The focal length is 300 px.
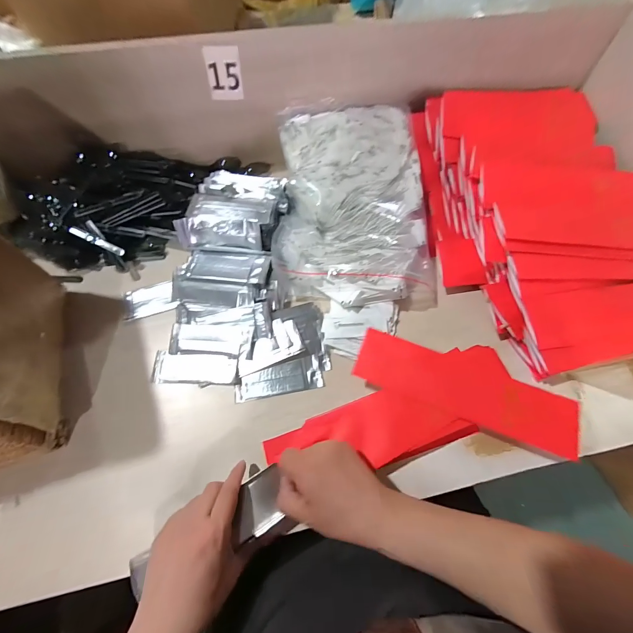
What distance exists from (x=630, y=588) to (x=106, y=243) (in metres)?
0.674

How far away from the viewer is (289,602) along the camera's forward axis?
11.77 inches

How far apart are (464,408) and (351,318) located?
0.190m

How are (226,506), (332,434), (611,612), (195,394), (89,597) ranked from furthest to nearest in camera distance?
1. (89,597)
2. (195,394)
3. (332,434)
4. (226,506)
5. (611,612)

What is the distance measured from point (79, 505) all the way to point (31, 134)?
0.554m

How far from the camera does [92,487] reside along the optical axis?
1.276ft

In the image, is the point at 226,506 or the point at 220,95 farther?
the point at 220,95

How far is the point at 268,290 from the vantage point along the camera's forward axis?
1.493 feet

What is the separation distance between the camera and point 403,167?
0.484 metres

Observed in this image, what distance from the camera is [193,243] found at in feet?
1.489

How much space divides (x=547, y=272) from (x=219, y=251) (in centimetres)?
55.1

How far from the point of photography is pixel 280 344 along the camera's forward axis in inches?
16.90

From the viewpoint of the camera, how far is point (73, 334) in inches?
18.75

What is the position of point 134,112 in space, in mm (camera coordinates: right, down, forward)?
(-290, -326, 480)

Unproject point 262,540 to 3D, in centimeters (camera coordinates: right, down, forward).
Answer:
(-6.0, 25.1, 33.6)

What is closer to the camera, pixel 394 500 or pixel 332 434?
pixel 394 500

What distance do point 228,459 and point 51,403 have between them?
0.225 meters

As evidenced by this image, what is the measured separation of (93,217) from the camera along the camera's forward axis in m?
0.485

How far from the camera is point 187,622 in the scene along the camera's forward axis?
260mm

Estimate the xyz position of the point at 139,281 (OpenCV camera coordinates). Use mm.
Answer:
(-294, -59, 499)

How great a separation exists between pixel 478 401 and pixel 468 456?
0.073m

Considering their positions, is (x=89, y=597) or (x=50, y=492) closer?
(x=50, y=492)

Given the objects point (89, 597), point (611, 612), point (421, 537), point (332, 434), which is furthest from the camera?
point (89, 597)
